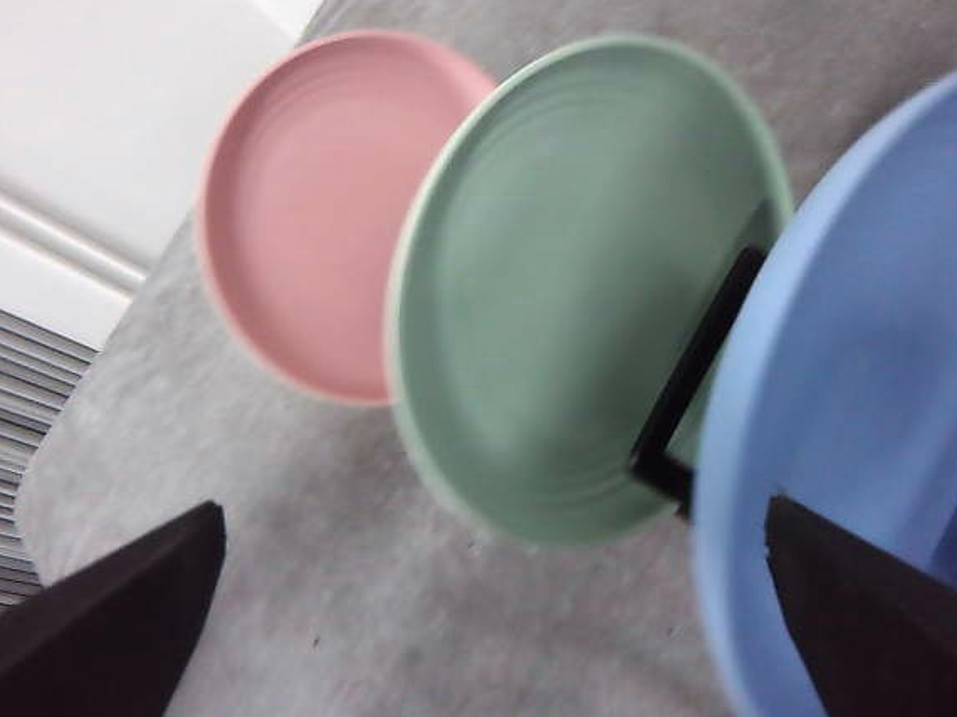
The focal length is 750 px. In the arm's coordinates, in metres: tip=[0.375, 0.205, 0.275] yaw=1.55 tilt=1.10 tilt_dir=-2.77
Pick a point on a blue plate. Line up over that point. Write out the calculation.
Blue plate: pixel (885, 429)
Where the gripper would land: (691, 620)
Offset right in the picture ≈ 0.044 m
Offset up in the picture ≈ 0.061 m
Picture right, in the arm's axes = (cos(yaw), sin(yaw)) = (cos(1.55), sin(1.55)) = (0.021, 1.000)
Picture up, in the arm's axes = (-sin(yaw), cos(yaw)) = (-1.000, 0.021)
Move = offset right · picture right + offset up · picture up = 0.044 · (0.021, 1.000) + 0.061 · (-1.000, 0.021) = (-0.060, 0.045) m
Target = tip + move = (0.375, 0.205) + (-0.060, 0.045) = (0.315, 0.250) m
Distance to move = √((-0.060)² + 0.045²) = 0.075 m
Lined up before the move (within 0.02 m)? 0.075 ≥ 0.02, so no
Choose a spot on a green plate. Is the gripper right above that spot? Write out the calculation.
Green plate: pixel (575, 277)
Where the gripper would land: (691, 620)
Offset right in the picture ≈ -0.048 m
Offset up in the picture ≈ 0.152 m
Picture right, in the arm's axes = (cos(yaw), sin(yaw)) = (cos(1.55), sin(1.55)) = (0.021, 1.000)
Picture up, in the arm's axes = (-sin(yaw), cos(yaw)) = (-1.000, 0.021)
Move = offset right · picture right + offset up · picture up = -0.048 · (0.021, 1.000) + 0.152 · (-1.000, 0.021) = (-0.153, -0.045) m
Target = tip + move = (0.375, 0.205) + (-0.153, -0.045) = (0.222, 0.160) m
Distance to move = √((-0.153)² + (-0.045)²) = 0.159 m
Lined up (within 0.02 m)? 0.159 ≥ 0.02, so no
